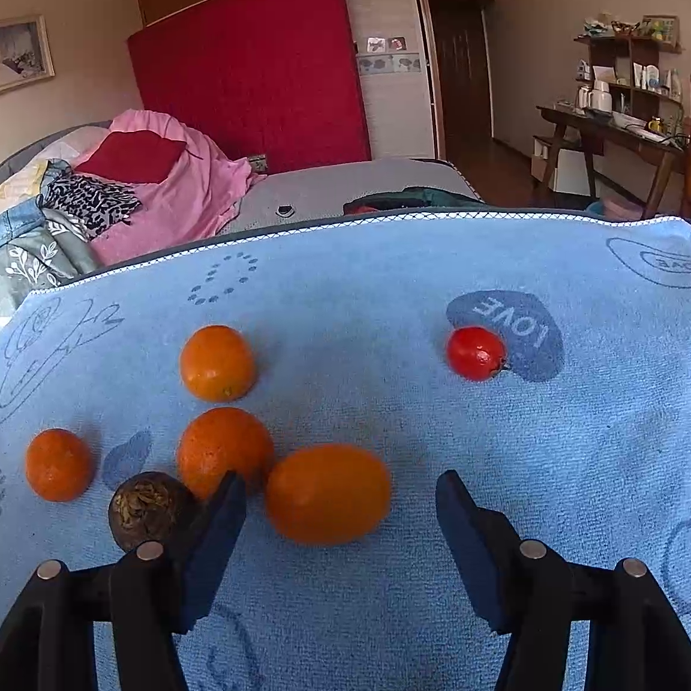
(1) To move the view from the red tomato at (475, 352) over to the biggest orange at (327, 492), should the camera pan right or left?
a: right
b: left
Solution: b
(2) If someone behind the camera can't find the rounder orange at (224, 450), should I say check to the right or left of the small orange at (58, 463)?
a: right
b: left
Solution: a
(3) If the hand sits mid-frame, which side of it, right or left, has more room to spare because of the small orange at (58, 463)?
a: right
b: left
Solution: a
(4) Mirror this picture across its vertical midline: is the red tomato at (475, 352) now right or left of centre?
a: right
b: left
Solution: b
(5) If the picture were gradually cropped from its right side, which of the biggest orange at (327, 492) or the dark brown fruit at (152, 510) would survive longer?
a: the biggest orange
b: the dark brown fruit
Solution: b
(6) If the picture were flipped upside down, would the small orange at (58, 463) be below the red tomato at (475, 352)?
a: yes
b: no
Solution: b
